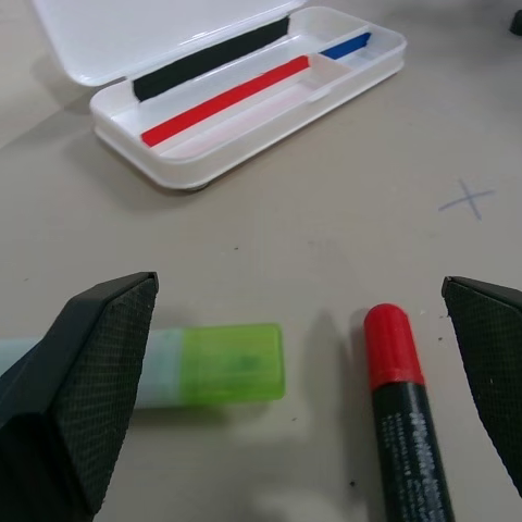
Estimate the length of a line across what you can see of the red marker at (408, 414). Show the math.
Real size ≈ 1.7 cm
Edge pixels: (374, 419), (430, 411)
Size in the image = √((430 - 374)² + (419 - 411)²) = 57 px
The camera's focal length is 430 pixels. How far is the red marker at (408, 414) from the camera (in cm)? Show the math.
Depth = focal length · real size / size in the image = 430 · 1.7 / 57 = 12.8 cm
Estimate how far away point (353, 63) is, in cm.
27.7
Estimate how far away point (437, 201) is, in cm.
19.5
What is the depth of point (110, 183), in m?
0.215
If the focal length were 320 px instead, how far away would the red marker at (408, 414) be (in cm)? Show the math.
Depth = focal length · real size / size in the image = 320 · 1.7 / 57 = 9.5 cm
